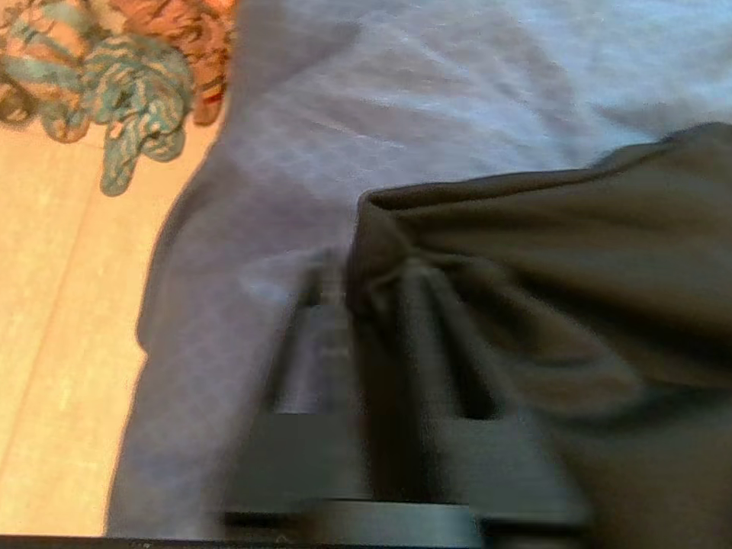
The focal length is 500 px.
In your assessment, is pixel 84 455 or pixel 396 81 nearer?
pixel 396 81

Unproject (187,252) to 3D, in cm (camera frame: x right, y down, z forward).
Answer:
(-6.0, -0.7, 16.2)

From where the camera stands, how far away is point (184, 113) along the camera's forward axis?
805 millimetres

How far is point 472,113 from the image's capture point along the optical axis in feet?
0.558

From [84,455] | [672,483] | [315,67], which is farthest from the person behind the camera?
[84,455]

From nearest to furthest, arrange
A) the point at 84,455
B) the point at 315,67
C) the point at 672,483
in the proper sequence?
the point at 672,483 → the point at 315,67 → the point at 84,455

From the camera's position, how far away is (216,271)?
0.511 feet

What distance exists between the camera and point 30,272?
2.372 ft

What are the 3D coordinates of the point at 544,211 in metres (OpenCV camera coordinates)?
(0.048, -0.017, 0.142)

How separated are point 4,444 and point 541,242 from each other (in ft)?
2.691

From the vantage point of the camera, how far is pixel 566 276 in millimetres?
139

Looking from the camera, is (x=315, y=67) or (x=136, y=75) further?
(x=136, y=75)

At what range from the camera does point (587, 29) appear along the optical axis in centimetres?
18.8

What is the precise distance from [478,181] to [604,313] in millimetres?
49

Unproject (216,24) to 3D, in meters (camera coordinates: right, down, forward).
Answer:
(-0.254, -0.421, 0.817)

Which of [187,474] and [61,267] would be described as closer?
[187,474]

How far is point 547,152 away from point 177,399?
0.144 m

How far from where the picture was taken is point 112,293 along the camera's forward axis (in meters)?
0.741

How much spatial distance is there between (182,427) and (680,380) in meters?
0.142

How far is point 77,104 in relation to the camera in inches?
30.05

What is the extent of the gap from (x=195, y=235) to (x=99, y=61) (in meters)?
0.779

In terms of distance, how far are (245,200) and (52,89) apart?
0.788 m

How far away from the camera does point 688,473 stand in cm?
12.8
